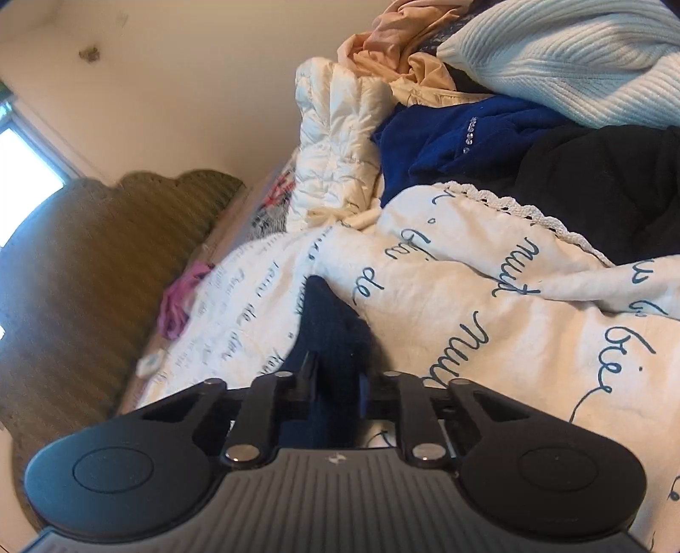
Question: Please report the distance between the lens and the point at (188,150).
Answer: Around 170.5 centimeters.

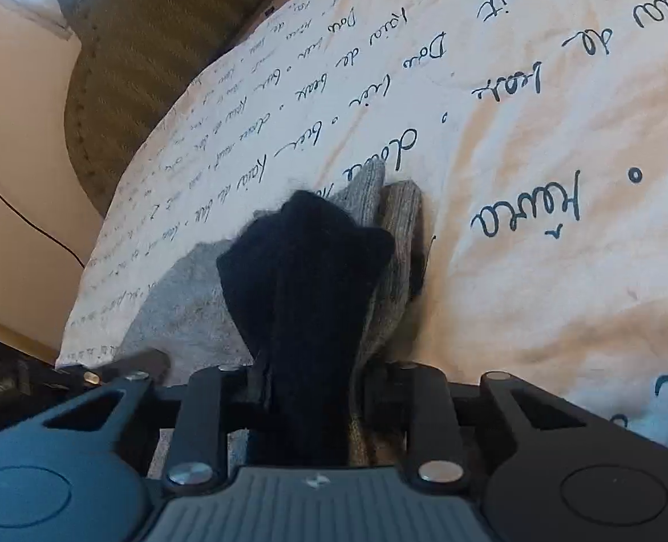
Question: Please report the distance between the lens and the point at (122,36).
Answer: Around 85.6 centimeters.

